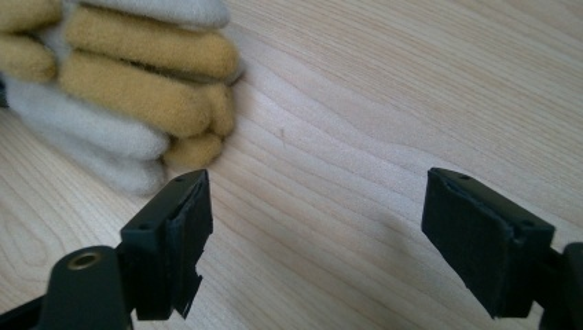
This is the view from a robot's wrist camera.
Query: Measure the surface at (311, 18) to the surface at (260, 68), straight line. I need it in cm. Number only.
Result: 4.1
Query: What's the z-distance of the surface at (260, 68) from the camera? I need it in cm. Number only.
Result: 15.3
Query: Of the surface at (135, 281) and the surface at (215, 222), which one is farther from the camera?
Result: surface at (215, 222)
